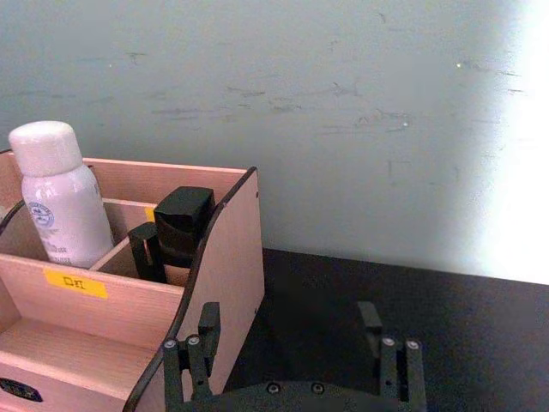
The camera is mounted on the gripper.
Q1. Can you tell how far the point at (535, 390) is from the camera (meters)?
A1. Relative to the camera, the point at (535, 390) sits at a depth of 0.247 meters.

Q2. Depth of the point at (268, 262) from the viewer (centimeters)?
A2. Relative to the camera, the point at (268, 262) sits at a depth of 38.9 centimeters.

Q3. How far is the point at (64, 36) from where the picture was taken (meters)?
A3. Along the camera's viewing axis, the point at (64, 36) is 0.368 meters out.

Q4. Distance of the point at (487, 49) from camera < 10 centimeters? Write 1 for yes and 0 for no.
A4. 0

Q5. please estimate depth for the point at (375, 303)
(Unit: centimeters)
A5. From the lens, the point at (375, 303) is about 32.4 centimeters away.

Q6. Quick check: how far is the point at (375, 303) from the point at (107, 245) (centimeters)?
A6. The distance separating the point at (375, 303) and the point at (107, 245) is roughly 24.2 centimeters.

